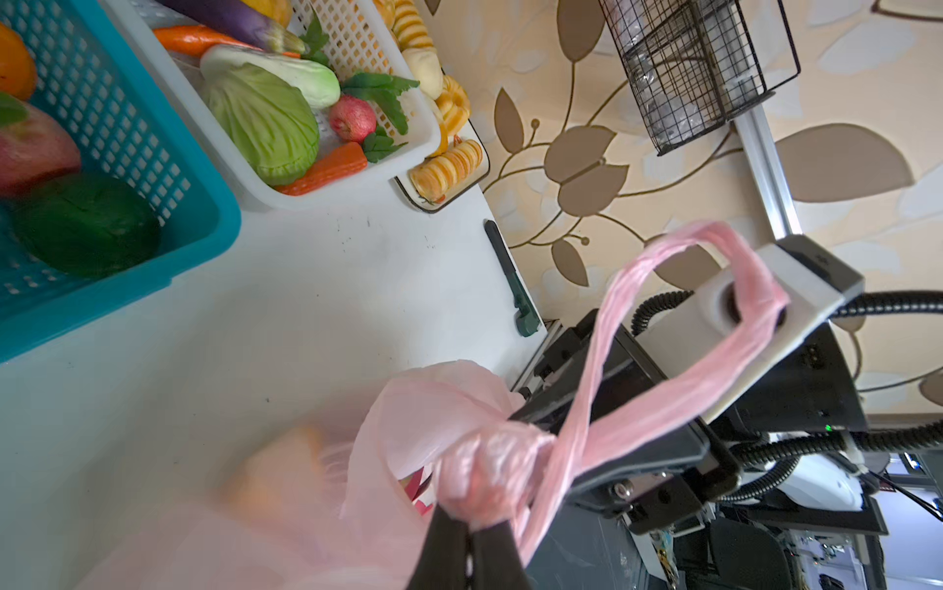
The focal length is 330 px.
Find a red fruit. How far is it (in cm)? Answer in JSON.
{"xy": [351, 113], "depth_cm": 39.8}
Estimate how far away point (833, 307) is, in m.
0.112
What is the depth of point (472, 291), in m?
0.563
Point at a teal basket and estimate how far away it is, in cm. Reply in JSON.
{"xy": [96, 89], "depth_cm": 22.7}
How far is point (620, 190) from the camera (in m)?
0.590
